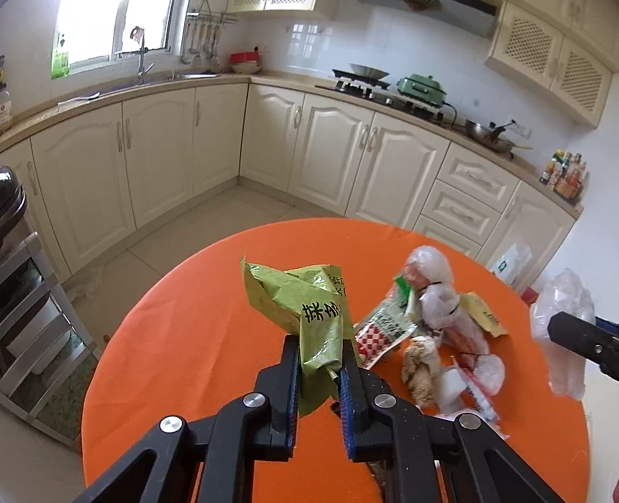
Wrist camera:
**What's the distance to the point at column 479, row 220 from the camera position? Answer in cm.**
roughly 114.9 cm

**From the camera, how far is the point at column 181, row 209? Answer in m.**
roughly 1.596 m

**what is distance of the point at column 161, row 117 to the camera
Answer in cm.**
roughly 115.0 cm

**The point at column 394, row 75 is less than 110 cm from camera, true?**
nope

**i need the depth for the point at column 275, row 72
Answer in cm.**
roughly 179.4 cm

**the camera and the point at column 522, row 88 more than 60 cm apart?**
yep

